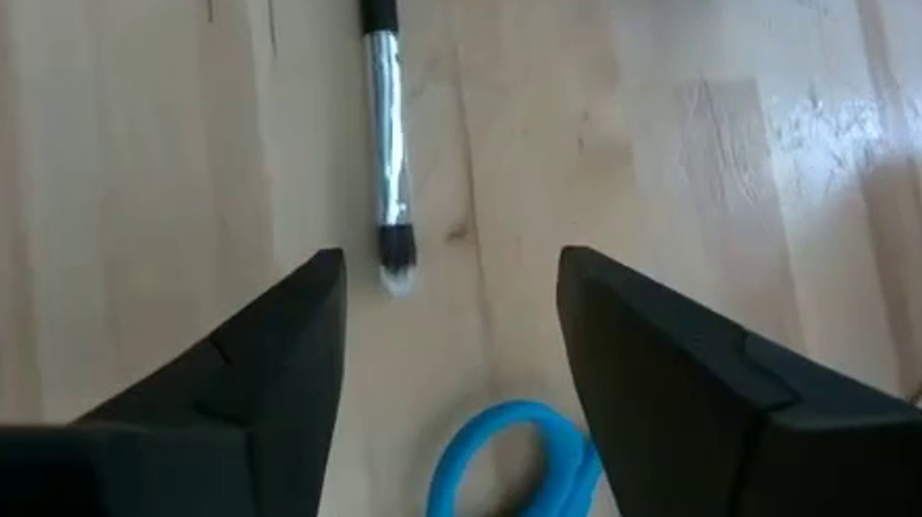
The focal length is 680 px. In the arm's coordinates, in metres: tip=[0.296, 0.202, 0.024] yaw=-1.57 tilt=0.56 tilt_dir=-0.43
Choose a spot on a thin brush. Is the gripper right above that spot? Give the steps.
Thin brush: at (395, 162)
Going straight down, the gripper lands at: (411, 280)
Gap right in the picture ≈ -0.004 m
Gap up in the picture ≈ 0.025 m
Picture right, in the arm's axes = (cos(yaw), sin(yaw)) = (cos(-1.57), sin(-1.57)) = (0.001, -1.000)
Picture up, in the arm's axes = (-sin(yaw), cos(yaw)) = (1.000, 0.001)
Move = gap right × picture right + gap up × picture up = -0.004 × (0.001, -1.000) + 0.025 × (1.000, 0.001) = (0.025, 0.004) m
New position = tip + move = (0.296, 0.202) + (0.025, 0.004) = (0.321, 0.206) m
Distance to move = √(0.025² + 0.004²) = 0.025 m
Lined up (within 0.02 m)? 0.025 ≥ 0.02, so no
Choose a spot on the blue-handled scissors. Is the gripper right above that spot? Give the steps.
Blue-handled scissors: at (565, 484)
Going straight down, the gripper lands at: (411, 280)
Gap right in the picture ≈ 0.034 m
Gap up in the picture ≈ -0.043 m
Picture right, in the arm's axes = (cos(yaw), sin(yaw)) = (cos(-1.57), sin(-1.57)) = (0.001, -1.000)
Picture up, in the arm's axes = (-sin(yaw), cos(yaw)) = (1.000, 0.001)
Move = gap right × picture right + gap up × picture up = 0.034 × (0.001, -1.000) + (-0.043) × (1.000, 0.001) = (-0.043, -0.034) m
New position = tip + move = (0.296, 0.202) + (-0.043, -0.034) = (0.253, 0.168) m
Distance to move = √((-0.043)² + (-0.034)²) = 0.055 m
Lined up (within 0.02 m)? 0.055 ≥ 0.02, so no
